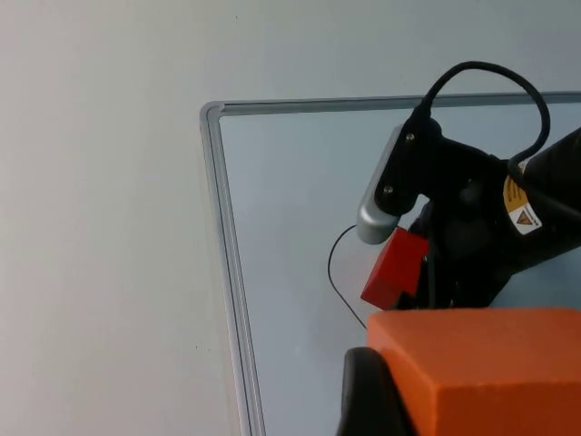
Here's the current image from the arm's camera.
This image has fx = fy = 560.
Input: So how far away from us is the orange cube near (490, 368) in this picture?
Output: 4 inches
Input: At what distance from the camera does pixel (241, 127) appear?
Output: 21 inches
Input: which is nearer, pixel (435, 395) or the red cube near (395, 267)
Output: pixel (435, 395)
